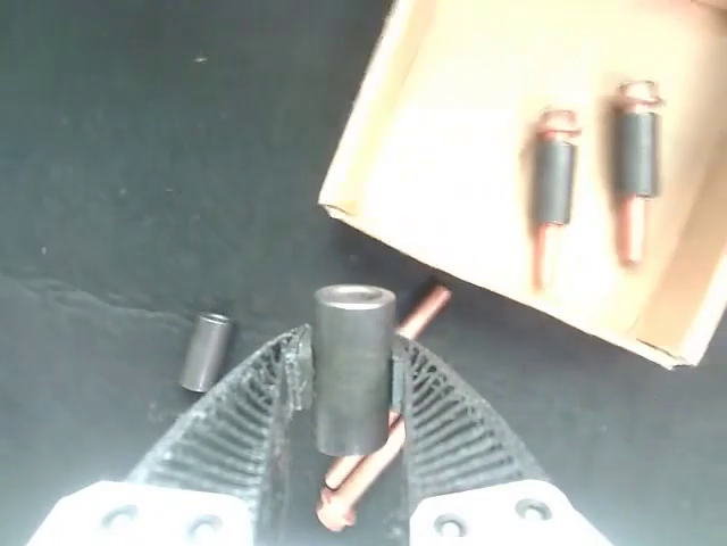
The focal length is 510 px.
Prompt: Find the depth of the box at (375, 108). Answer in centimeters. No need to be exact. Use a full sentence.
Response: The distance between the lens and the box at (375, 108) is 22 centimeters.

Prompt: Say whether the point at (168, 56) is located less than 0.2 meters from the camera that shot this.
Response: no

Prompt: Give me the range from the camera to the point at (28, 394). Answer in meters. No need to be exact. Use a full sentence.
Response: The distance between the lens and the point at (28, 394) is 0.30 meters.

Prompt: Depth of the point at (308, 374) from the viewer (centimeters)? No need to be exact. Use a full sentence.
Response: The depth of the point at (308, 374) is 12 centimeters.

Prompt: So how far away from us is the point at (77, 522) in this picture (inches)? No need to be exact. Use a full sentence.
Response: The z-distance from the camera to the point at (77, 522) is 3 inches.

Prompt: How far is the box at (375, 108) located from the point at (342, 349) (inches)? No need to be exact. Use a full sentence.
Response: The box at (375, 108) and the point at (342, 349) are 5 inches apart.

